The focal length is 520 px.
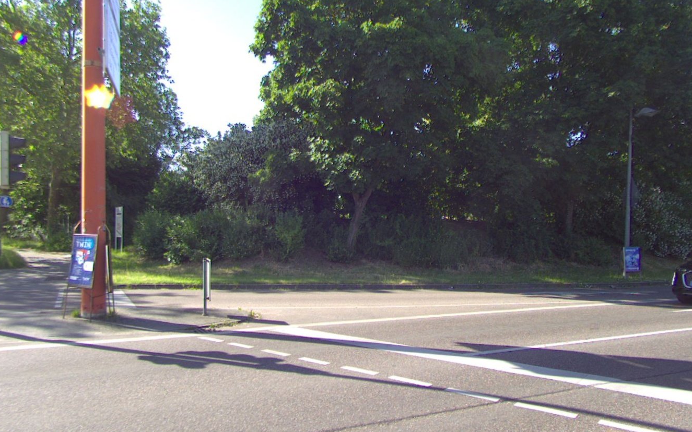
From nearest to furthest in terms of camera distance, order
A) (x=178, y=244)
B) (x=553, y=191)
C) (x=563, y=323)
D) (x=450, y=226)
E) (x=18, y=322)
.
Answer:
(x=18, y=322) → (x=563, y=323) → (x=178, y=244) → (x=553, y=191) → (x=450, y=226)

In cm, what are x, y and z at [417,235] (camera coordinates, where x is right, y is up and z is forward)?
(269, -71, 2008)

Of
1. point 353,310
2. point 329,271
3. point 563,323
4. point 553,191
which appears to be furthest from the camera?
point 553,191

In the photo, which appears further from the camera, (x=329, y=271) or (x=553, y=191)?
(x=553, y=191)

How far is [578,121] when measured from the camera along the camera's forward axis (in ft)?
66.2

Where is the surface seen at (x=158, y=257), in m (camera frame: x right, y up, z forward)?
(-8.02, -1.70, 21.55)

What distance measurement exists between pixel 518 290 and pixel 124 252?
58.2 ft

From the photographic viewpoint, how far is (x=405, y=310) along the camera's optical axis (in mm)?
10841

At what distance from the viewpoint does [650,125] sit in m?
22.2

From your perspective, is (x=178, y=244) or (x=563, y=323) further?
(x=178, y=244)

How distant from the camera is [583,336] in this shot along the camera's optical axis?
8.13 meters

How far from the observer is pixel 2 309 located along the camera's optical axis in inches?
389

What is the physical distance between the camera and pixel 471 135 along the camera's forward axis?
19.4 m

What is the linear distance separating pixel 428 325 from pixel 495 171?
451 inches

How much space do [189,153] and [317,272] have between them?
12.1 meters

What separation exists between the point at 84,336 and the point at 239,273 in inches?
383

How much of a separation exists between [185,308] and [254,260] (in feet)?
27.4

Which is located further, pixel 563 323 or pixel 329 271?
pixel 329 271

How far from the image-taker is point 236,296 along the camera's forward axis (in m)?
12.9

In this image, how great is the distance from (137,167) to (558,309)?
2926 cm

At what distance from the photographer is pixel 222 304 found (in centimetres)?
1130

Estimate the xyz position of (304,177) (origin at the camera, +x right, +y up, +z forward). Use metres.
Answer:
(-1.68, 1.50, 20.99)

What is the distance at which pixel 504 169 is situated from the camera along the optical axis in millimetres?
19564
